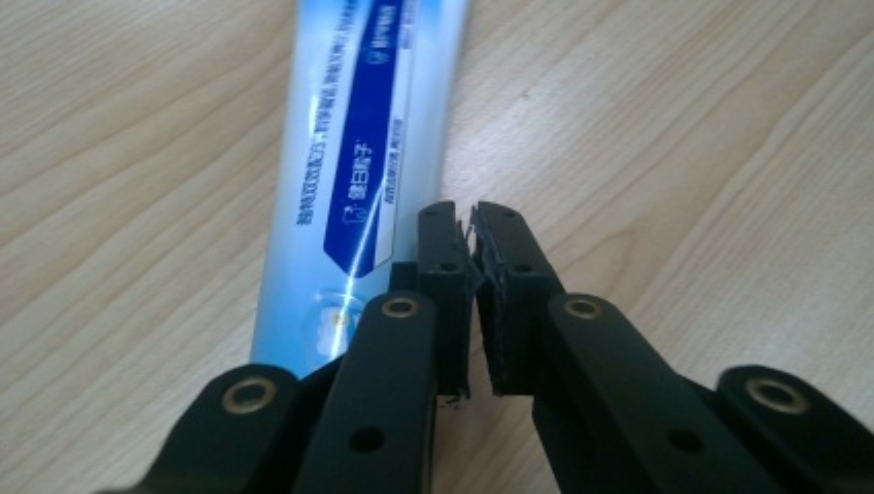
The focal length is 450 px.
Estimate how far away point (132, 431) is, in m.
0.111
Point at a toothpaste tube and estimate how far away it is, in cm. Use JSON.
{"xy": [378, 46], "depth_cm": 12.0}
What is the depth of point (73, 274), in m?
0.122
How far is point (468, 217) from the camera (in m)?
0.129
